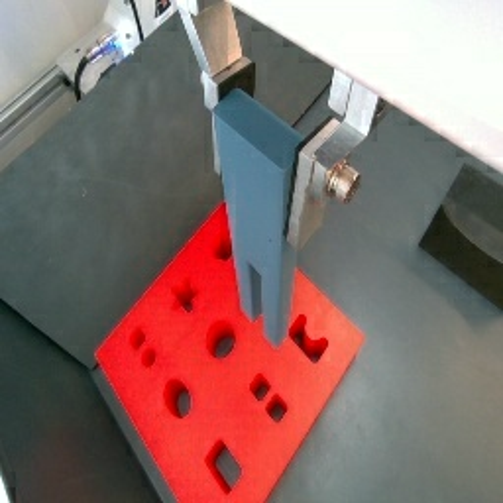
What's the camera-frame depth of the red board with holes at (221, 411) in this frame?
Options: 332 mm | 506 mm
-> 332 mm
